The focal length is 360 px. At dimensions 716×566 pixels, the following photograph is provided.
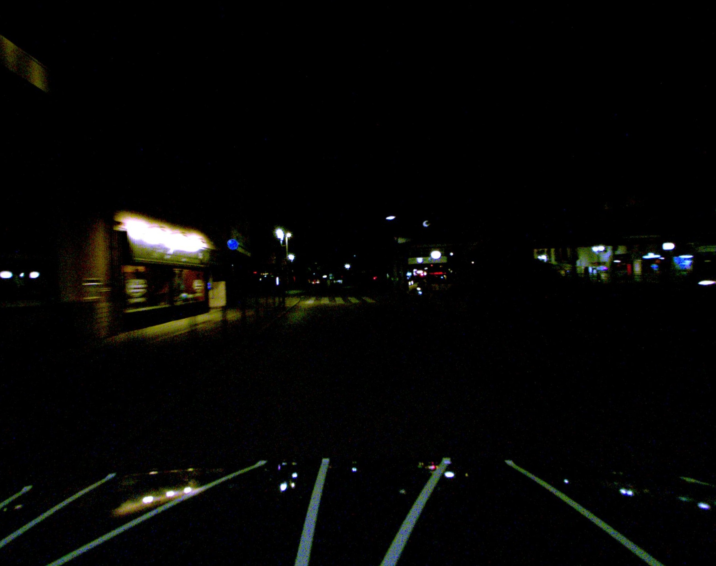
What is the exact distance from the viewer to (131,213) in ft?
34.0

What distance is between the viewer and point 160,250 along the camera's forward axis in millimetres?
11617

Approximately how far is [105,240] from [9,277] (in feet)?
8.56

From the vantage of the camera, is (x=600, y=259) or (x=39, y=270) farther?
(x=600, y=259)

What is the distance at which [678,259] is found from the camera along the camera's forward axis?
41759 millimetres

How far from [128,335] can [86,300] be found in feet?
6.69

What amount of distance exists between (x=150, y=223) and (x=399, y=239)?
1526 centimetres

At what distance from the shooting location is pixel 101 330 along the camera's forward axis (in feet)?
29.4

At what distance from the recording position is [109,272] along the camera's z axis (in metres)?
9.38

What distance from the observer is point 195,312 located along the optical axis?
1483cm

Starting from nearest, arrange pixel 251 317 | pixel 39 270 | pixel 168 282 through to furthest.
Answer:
pixel 39 270 → pixel 168 282 → pixel 251 317

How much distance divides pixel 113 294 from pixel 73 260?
1589mm

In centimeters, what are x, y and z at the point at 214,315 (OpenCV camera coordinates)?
(-665, 149, 1585)

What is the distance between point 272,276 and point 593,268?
48066mm

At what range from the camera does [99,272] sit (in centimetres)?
896

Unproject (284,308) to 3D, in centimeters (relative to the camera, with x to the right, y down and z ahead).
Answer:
(-403, 135, 1877)

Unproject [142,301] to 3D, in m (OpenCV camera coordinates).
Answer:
(-8.16, 0.71, 12.76)

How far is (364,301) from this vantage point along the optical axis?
83.4 feet

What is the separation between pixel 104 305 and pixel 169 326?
3188 mm

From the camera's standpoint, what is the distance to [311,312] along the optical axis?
1708 cm

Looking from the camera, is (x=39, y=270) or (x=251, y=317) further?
(x=251, y=317)

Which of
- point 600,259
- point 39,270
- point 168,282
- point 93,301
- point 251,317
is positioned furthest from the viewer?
point 600,259
